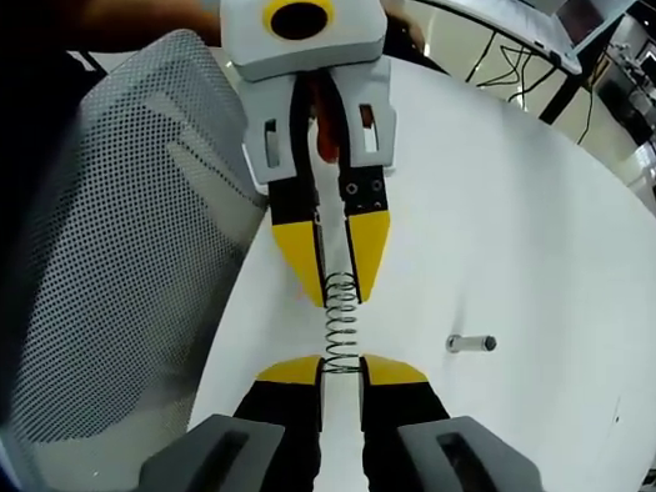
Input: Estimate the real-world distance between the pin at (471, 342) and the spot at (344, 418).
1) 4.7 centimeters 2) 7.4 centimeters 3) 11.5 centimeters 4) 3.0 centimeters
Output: 3)
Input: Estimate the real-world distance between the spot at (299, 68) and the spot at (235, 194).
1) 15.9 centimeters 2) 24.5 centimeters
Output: 1)
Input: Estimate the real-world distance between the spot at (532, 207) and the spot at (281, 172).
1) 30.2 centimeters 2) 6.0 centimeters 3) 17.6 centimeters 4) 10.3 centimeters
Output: 1)
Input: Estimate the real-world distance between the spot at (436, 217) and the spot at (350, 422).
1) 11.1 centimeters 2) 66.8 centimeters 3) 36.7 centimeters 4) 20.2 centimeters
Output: 4)
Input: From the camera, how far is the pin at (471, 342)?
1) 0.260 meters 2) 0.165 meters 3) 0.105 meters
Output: 2)
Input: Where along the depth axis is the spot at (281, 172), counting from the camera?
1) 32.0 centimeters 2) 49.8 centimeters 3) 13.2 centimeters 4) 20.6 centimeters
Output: 3)
